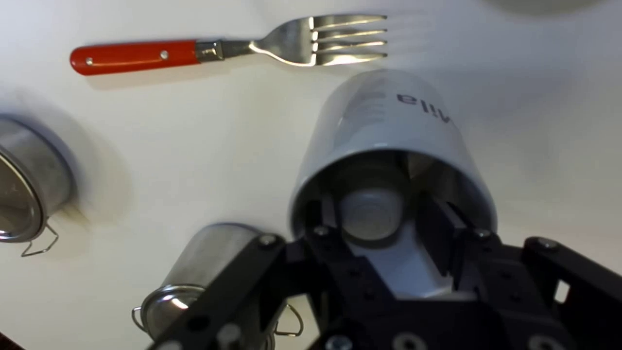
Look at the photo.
Query: With col = 1 - int(2 * x / width), which index would the steel pot at (x=35, y=174) get, column 1 or column 0?
1. column 1
2. column 0
Result: 1.
Query: Which side should I shove the steel pot at (x=35, y=174) from, right or left, so it slides out of the frame across the closer side edge?
1. left
2. right
Result: 2.
Query: Because of the red handle, which side of the frame is the risky lane, left or right?
1. left
2. right
Result: 1.
Query: If each half of the frame held a separate inventory, which half's inventory, right or left, would contain the red handle?
1. left
2. right
Result: 1.
